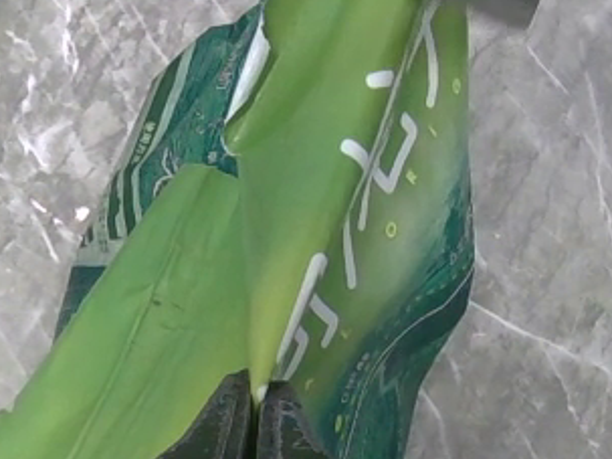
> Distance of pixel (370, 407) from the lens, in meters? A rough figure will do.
From where the picture was taken, pixel (370, 407) is about 0.22 m away.
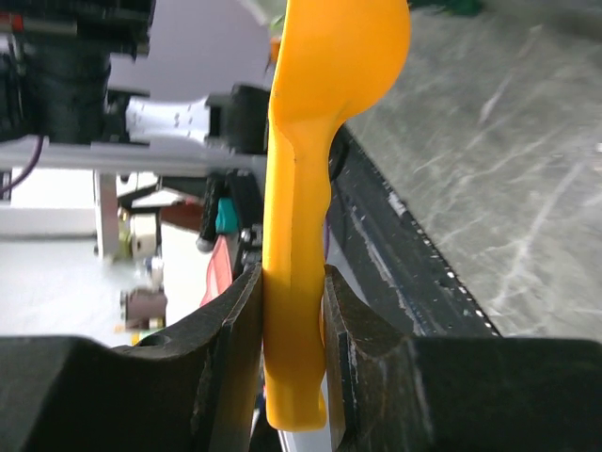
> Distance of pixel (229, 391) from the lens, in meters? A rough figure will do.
From where the picture was taken, pixel (229, 391) is about 0.08 m away.
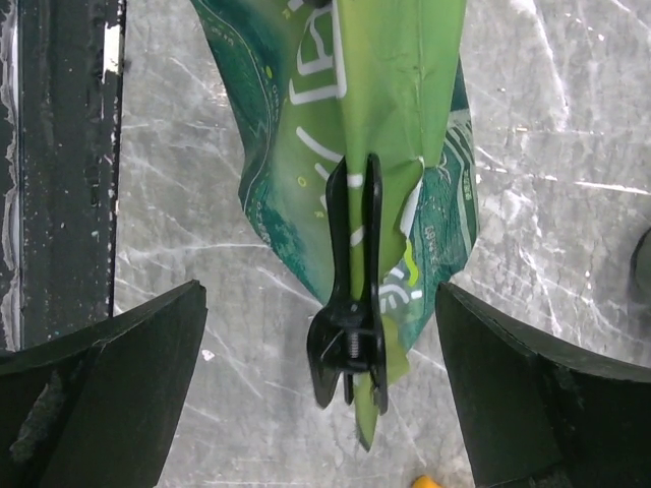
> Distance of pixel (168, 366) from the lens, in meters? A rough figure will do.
From where the picture was taken, pixel (168, 366) is about 0.12 m away.
